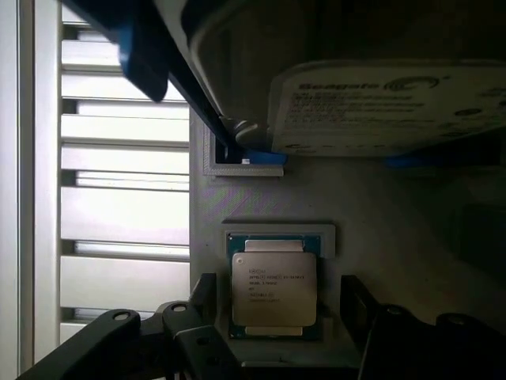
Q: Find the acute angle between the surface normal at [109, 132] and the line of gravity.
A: ~0 degrees
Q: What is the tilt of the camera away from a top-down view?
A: ~4 degrees
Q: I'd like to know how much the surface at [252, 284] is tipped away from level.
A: ~3 degrees
